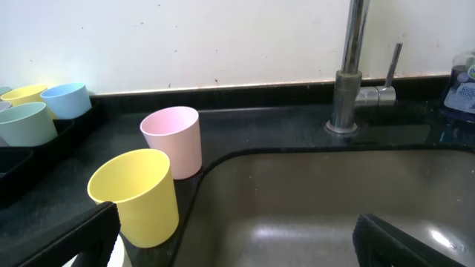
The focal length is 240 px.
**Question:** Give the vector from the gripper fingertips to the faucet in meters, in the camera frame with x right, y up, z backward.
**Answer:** 0.168, 0.088, -0.259

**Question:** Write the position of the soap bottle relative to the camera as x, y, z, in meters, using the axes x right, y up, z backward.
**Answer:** 0.342, 0.051, -0.374

